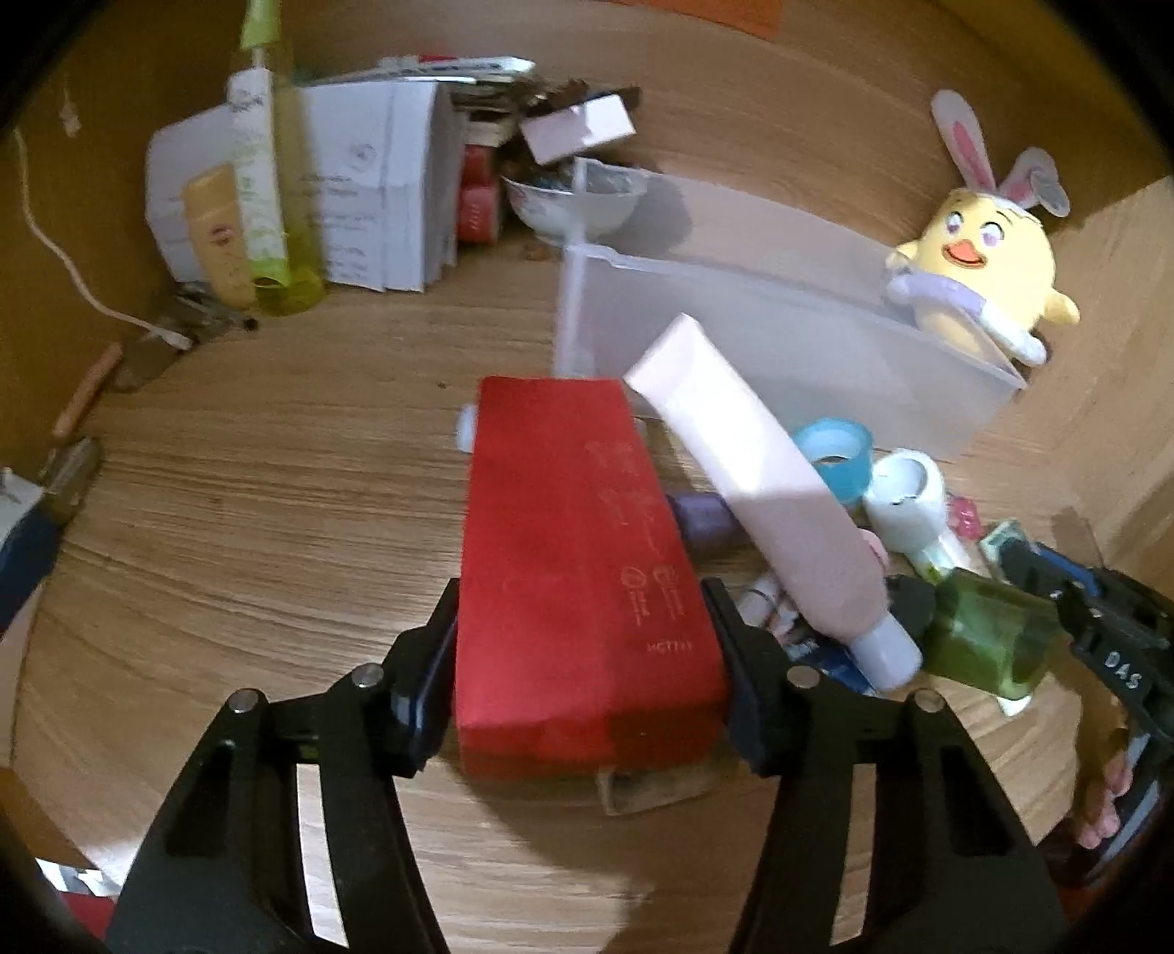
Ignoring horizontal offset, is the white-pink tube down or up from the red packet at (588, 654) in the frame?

Up.

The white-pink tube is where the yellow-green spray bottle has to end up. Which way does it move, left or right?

Right.

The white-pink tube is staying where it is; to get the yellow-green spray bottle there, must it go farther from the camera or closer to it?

Closer.

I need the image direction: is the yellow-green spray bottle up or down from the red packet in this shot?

Up.

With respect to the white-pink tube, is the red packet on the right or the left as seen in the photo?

Left.

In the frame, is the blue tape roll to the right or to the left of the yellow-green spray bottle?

Right.

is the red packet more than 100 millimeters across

No.

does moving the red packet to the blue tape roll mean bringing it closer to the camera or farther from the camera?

Farther.

